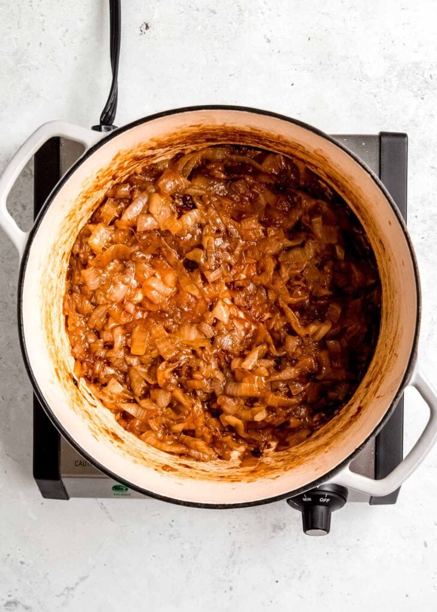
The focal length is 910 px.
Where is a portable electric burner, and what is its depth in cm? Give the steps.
Pixel: (315, 502)
Edge pixels: (42, 496), (404, 218)
Size in the image = √((404 - 42)² + (496 - 218)²) = 456 px
Actual size ≈ 30.8 cm
Distance = focal length × actual size / size in the image = 910 × 30.8 / 456 = 61.5 cm
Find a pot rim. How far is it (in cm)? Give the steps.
Pixel: (23, 272)
Edge pixels: (136, 119), (289, 495)
Size in the image = √((289 - 136)² + (495 - 119)²) = 406 px
Actual size ≈ 24.3 cm
Distance = focal length × actual size / size in the image = 910 × 24.3 / 406 = 54.5 cm
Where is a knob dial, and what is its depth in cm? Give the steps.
Pixel: (319, 507)
Edge pixels: (302, 524), (343, 486)
Size in the image = √((343 - 302)² + (524 - 486)²) = 56 px
Actual size ≈ 3.8 cm
Distance = focal length × actual size / size in the image = 910 × 3.8 / 56 = 61.8 cm
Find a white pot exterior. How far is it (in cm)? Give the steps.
Pixel: (101, 420)
Edge pixels: (22, 274), (413, 350)
Size in the image = √((413 - 22)² + (350 - 274)²) = 398 px
Actual size ≈ 25.5 cm
Distance = focal length × actual size / size in the image = 910 × 25.5 / 398 = 58.3 cm
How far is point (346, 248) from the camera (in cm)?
62.3
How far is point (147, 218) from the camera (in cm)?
61.2
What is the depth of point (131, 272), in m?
0.618
